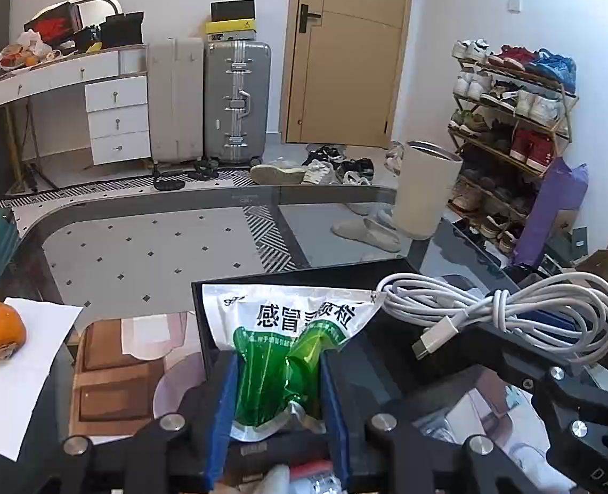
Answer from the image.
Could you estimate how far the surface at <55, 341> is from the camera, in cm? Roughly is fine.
22 cm
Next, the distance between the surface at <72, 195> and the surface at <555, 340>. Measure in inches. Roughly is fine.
75 in
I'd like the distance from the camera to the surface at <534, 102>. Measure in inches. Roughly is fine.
42 in
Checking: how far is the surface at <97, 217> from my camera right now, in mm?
434 mm
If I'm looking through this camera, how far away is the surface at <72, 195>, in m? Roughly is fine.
1.41 m
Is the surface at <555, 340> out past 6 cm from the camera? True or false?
True
